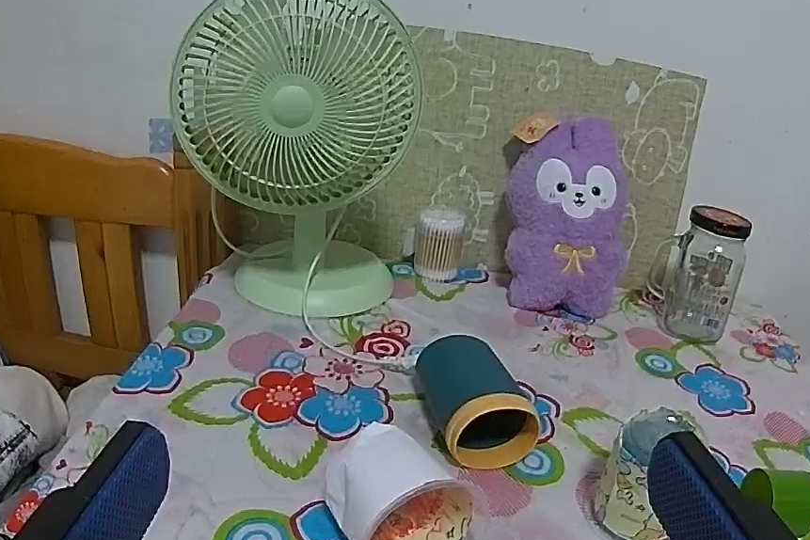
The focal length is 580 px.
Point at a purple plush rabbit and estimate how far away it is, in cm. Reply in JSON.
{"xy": [566, 220], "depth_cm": 59.9}
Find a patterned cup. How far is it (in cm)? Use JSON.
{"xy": [628, 488], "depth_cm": 31.3}
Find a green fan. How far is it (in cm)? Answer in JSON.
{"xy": [300, 131], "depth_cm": 46.0}
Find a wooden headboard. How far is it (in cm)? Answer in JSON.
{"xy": [41, 234], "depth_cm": 72.5}
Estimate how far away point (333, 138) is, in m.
0.474
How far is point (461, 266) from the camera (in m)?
0.727
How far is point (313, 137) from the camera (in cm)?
46.7
